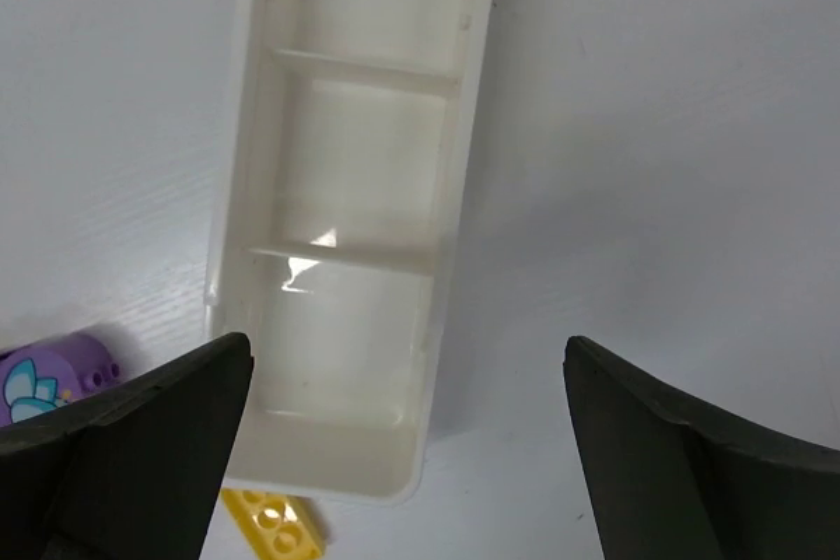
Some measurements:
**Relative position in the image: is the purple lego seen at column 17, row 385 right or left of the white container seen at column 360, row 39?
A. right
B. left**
B.

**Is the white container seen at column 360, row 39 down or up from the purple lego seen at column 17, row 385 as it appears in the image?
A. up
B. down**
A.

